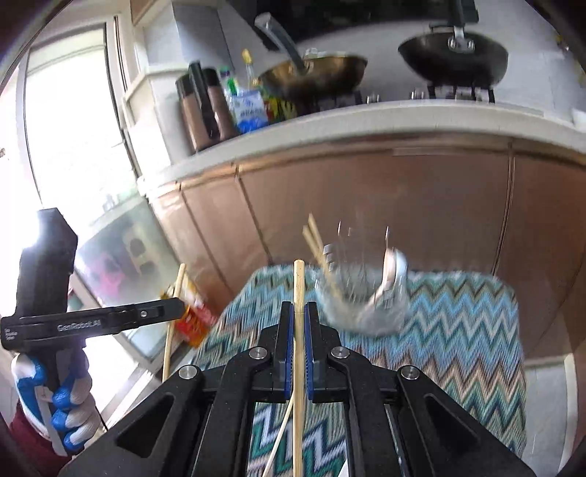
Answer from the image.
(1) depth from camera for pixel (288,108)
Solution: 79.0cm
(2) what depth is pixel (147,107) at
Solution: 49.5cm
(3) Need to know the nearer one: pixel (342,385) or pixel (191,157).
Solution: pixel (342,385)
